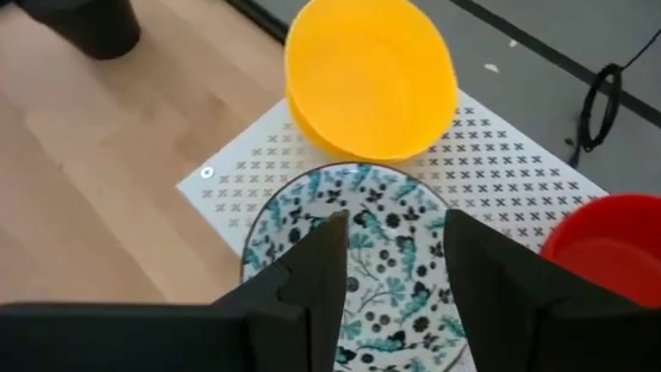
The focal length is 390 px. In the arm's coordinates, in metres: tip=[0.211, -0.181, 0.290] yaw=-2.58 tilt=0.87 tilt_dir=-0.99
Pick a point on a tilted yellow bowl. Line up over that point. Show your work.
Tilted yellow bowl: pixel (370, 74)
Spot straight below the gripper: (379, 305)
Error right in the picture ≈ -0.002 m
Error up in the picture ≈ 0.166 m
Picture right, in the arm's axes = (cos(yaw), sin(yaw)) = (cos(-2.58), sin(-2.58)) = (-0.846, -0.533)
Picture up, in the arm's axes = (-sin(yaw), cos(yaw)) = (0.533, -0.846)
Move = error right × picture right + error up × picture up = -0.002 × (-0.846, -0.533) + 0.166 × (0.533, -0.846) = (0.090, -0.139) m
Target = tip + move = (0.211, -0.181) + (0.090, -0.139) = (0.301, -0.320) m
Length of the move = √(0.090² + (-0.139)²) = 0.166 m
Lined up already (within 0.02 m)? 0.166 ≥ 0.02, so no
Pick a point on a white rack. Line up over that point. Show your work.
White rack: pixel (509, 157)
Spot straight below the gripper: (379, 305)
Error right in the picture ≈ 0.104 m
Error up in the picture ≈ 0.108 m
Picture right, in the arm's axes = (cos(yaw), sin(yaw)) = (cos(-2.58), sin(-2.58)) = (-0.846, -0.533)
Picture up, in the arm's axes = (-sin(yaw), cos(yaw)) = (0.533, -0.846)
Move = error right × picture right + error up × picture up = 0.104 × (-0.846, -0.533) + 0.108 × (0.533, -0.846) = (-0.030, -0.147) m
Target = tip + move = (0.211, -0.181) + (-0.030, -0.147) = (0.181, -0.328) m
Length of the move = √((-0.030)² + (-0.147)²) = 0.150 m
Lined up already (within 0.02 m)? 0.150 ≥ 0.02, so no
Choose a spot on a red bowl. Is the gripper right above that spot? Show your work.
Red bowl: pixel (633, 259)
Spot straight below the gripper: (379, 305)
Error right in the picture ≈ 0.168 m
Error up in the picture ≈ 0.029 m
Picture right, in the arm's axes = (cos(yaw), sin(yaw)) = (cos(-2.58), sin(-2.58)) = (-0.846, -0.533)
Picture up, in the arm's axes = (-sin(yaw), cos(yaw)) = (0.533, -0.846)
Move = error right × picture right + error up × picture up = 0.168 × (-0.846, -0.533) + 0.029 × (0.533, -0.846) = (-0.127, -0.114) m
Target = tip + move = (0.211, -0.181) + (-0.127, -0.114) = (0.084, -0.295) m
Length of the move = √((-0.127)² + (-0.114)²) = 0.171 m
Lined up (within 0.02 m)? 0.171 ≥ 0.02, so no
